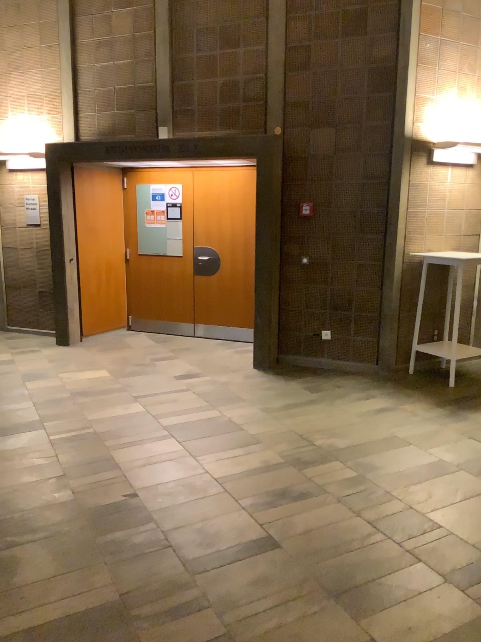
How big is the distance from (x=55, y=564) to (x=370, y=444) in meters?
2.13

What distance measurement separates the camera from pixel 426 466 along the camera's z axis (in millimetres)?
3285

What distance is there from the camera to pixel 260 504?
2.83m

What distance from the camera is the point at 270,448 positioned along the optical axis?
11.5ft

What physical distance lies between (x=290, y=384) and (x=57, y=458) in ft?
7.39

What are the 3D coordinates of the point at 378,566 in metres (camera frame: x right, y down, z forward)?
(0.61, 1.11, 2.34)

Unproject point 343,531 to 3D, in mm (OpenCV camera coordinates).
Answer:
(505, 1059, 2590)

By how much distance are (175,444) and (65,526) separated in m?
1.06

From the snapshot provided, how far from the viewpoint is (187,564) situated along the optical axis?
232 cm

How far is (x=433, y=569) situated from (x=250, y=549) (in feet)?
2.64

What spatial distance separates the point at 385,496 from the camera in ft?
9.57

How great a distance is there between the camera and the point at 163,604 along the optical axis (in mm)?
2094

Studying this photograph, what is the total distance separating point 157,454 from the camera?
3389 mm

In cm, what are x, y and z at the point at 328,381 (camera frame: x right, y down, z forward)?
(83, 63, 495)

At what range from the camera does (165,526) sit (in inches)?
102

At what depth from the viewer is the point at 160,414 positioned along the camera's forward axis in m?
4.08
